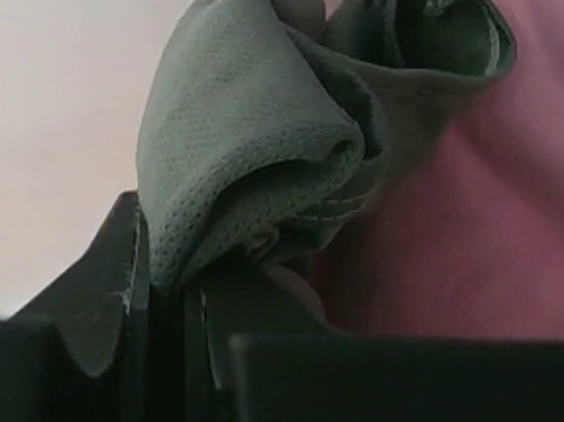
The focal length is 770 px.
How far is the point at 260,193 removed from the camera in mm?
116

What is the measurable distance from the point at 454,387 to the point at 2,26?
1.036 feet

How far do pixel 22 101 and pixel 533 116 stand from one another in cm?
23.5

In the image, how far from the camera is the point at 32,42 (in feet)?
1.074

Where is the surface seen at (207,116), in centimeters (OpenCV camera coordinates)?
(-1.2, -1.5, 12.3)

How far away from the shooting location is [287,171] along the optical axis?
12.0cm

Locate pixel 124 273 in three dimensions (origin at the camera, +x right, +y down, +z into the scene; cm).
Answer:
(-2.0, 0.8, 9.9)

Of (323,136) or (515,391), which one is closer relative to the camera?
(515,391)

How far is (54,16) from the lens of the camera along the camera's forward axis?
31.5cm

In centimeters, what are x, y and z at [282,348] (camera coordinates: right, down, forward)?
(0.0, 0.7, 4.1)

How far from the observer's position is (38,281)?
0.603 metres

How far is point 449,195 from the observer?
0.887 ft

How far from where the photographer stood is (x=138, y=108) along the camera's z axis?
1.325 ft

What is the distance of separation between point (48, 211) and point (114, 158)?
76 mm

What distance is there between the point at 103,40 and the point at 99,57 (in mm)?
13

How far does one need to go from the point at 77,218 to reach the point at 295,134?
41.9 centimetres

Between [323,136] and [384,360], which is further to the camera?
[323,136]

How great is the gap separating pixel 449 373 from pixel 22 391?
23mm

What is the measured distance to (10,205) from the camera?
46.7 cm

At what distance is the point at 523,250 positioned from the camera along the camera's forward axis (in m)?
0.264
